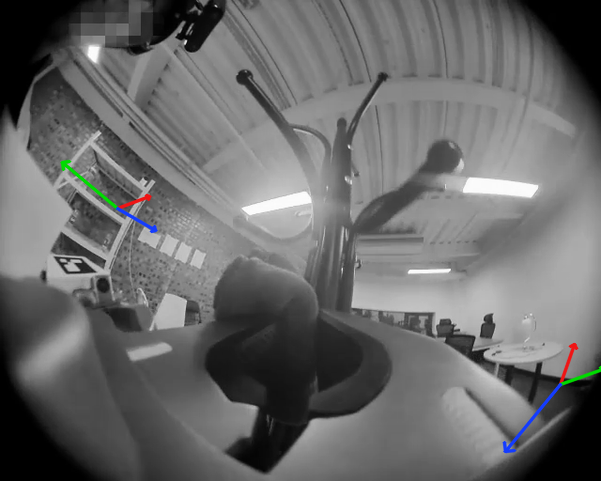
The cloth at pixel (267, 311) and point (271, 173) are 2.33 m apart.
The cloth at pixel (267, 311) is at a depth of 0.07 m.
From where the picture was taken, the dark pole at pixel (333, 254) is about 0.13 m away.
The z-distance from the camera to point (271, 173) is 2.08 m.
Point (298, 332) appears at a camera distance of 0.08 m.
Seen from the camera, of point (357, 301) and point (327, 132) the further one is point (357, 301).
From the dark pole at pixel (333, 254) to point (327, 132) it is 1.77 m.
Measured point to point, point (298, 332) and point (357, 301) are 5.15 m apart.
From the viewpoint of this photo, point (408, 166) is 1.47 m away.
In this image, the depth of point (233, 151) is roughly 1.52 m.
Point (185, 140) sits 1.62 m from the camera.
